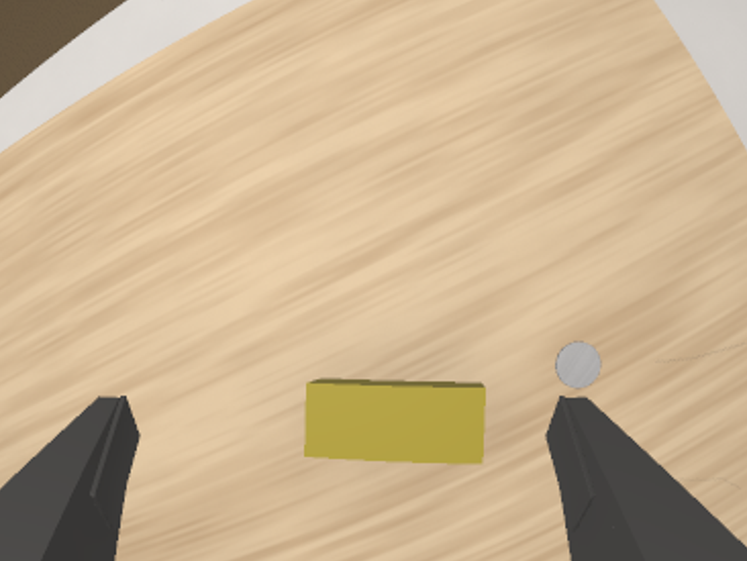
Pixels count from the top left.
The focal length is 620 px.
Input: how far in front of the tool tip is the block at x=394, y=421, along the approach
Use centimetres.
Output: The fingertips would draw even with the block at x=394, y=421 after a forward move of 5.6 centimeters.
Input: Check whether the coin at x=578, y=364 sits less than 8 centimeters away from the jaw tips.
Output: no
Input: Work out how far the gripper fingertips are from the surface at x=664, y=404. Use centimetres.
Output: Distance from the claw tips to the surface at x=664, y=404 is estimated at 16.3 centimeters.
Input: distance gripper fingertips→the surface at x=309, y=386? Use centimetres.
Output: From the fingertips, the distance to the surface at x=309, y=386 comes to 9.2 centimeters.
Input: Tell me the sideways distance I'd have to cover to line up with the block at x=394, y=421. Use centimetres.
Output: With respect to the gripper tips, the lateral displacement of the block at x=394, y=421 is 1.8 centimeters to the right.
